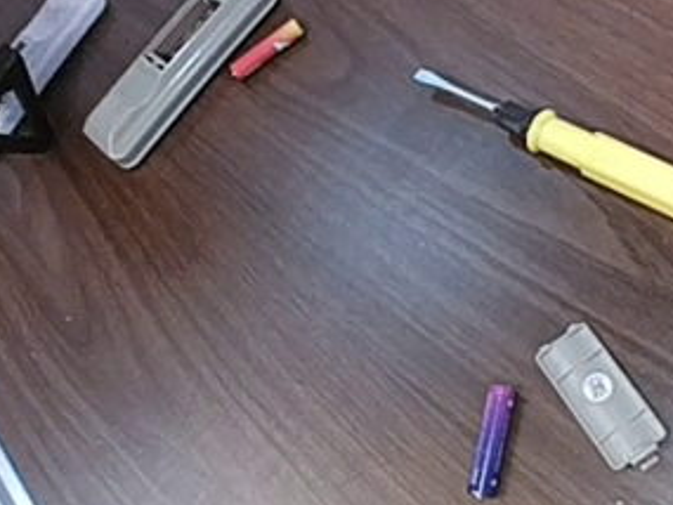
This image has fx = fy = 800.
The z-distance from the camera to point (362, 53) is 400 millimetres.
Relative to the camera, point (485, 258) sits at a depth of 328 millimetres.
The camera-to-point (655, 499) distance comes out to 264 millimetres.
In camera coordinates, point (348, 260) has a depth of 356 millimetres.
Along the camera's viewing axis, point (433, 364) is 320 millimetres out.
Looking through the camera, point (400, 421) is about 317 millimetres away.
